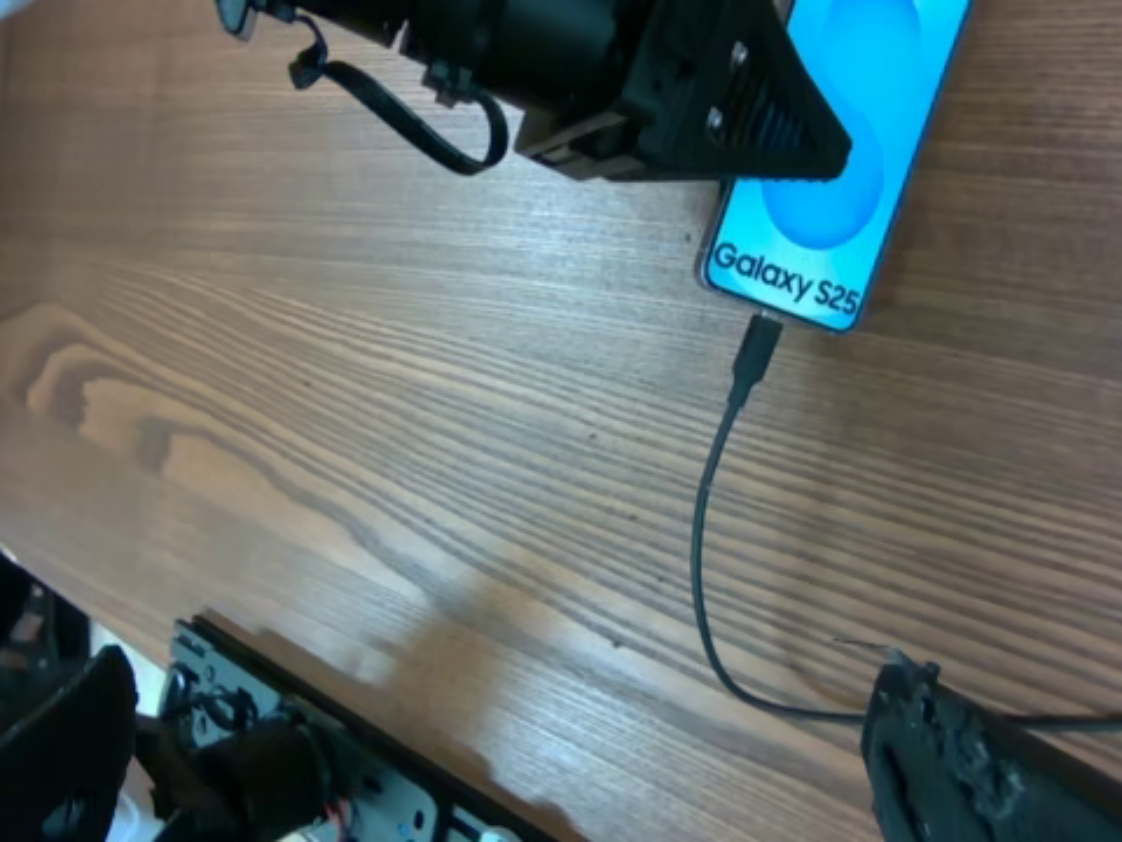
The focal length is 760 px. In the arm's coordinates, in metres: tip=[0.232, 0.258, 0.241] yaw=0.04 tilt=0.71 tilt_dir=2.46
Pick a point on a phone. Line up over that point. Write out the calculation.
Phone: pixel (798, 242)
Spot straight below the gripper: (838, 515)
Error right in the image ≈ -0.008 m
Error up in the image ≈ 0.104 m
Image right, in the arm's axes = (cos(yaw), sin(yaw)) = (cos(0.04), sin(0.04)) = (0.999, 0.040)
Image up, in the arm's axes = (-sin(yaw), cos(yaw)) = (-0.040, 0.999)
Move = error right · image right + error up · image up = -0.008 · (0.999, 0.040) + 0.104 · (-0.040, 0.999) = (-0.012, 0.104) m
Goal = tip + move = (0.232, 0.258) + (-0.012, 0.104) = (0.220, 0.362) m
Length of the move = √((-0.012)² + 0.104²) = 0.105 m
Lined up before the move (within 0.02 m)? 0.105 ≥ 0.02, so no
